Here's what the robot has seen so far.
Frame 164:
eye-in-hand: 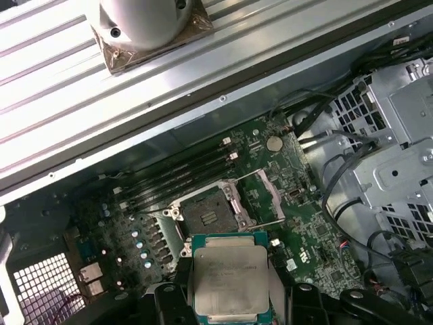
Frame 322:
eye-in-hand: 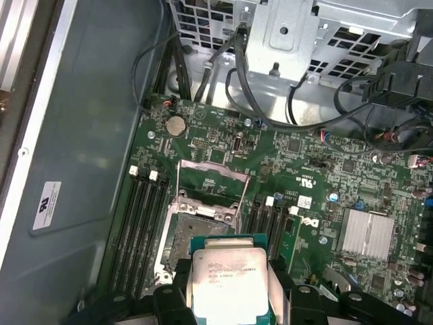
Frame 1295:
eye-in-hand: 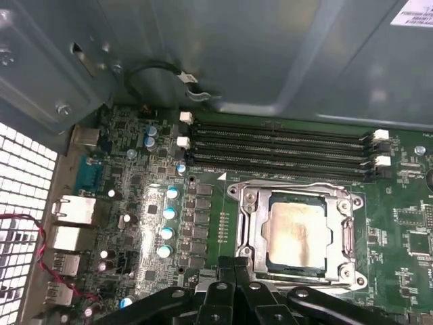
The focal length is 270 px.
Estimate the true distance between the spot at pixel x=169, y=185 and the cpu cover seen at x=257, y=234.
approx 7.4 cm

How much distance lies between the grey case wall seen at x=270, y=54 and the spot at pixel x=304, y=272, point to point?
Looks like 14.4 cm.

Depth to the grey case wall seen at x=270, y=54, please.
15.3 cm or so.

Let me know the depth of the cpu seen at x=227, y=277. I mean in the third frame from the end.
Approximately 15.4 cm.

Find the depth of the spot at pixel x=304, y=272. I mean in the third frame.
Roughly 18.4 cm.

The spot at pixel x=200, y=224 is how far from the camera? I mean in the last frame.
Somewhere near 19.6 cm.

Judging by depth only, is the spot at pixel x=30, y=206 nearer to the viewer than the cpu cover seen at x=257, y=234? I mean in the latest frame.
yep

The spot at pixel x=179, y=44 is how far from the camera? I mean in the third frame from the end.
I'd say 37.5 cm.

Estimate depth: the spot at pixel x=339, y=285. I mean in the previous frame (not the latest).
Roughly 21.2 cm.

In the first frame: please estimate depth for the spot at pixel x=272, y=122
34.5 cm.

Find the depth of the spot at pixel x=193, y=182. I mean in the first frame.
Somewhere near 34.0 cm.

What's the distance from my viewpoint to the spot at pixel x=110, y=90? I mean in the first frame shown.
37.7 cm, roughly.

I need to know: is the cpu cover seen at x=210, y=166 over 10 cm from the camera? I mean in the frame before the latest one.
yep

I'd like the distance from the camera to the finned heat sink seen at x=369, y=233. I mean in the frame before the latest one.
Its depth is about 25.6 cm.

